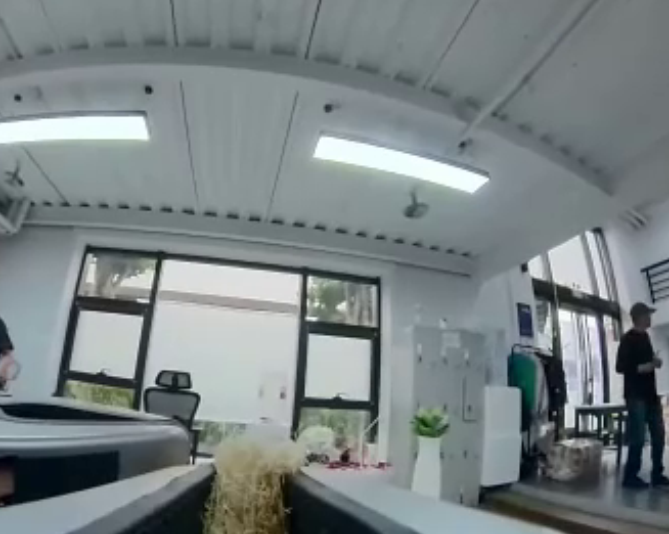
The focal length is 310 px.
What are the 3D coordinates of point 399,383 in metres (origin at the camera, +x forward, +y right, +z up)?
(3.022, 0.694, -1.149)

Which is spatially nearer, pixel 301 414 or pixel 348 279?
pixel 301 414

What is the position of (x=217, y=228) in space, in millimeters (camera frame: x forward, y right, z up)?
(3066, -1194, 432)

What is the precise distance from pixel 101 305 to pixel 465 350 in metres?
3.916

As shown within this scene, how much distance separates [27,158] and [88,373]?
7.416 ft

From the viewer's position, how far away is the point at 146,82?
1.606m

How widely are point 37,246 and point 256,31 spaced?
310.3cm

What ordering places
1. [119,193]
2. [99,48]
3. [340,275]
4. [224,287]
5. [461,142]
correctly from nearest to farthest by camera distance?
[99,48], [461,142], [119,193], [224,287], [340,275]

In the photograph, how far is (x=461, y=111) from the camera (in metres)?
1.909

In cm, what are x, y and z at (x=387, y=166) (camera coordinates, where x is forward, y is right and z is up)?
(200.5, 34.8, 63.5)

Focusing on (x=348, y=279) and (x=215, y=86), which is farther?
(x=348, y=279)

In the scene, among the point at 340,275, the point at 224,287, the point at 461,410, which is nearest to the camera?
the point at 461,410

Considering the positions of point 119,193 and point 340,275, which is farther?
point 340,275

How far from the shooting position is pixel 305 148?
92.37 inches

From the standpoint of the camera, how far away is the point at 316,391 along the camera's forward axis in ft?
10.549

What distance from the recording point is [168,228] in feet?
9.466

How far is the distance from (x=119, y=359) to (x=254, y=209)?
214.3 centimetres

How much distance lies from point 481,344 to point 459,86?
246.4 cm

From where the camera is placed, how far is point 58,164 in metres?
2.031

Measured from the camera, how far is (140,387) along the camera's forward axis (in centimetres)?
255.7

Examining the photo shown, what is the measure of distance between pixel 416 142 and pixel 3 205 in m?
4.217

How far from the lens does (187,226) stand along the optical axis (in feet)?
9.710

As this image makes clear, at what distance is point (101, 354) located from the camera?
2532 mm
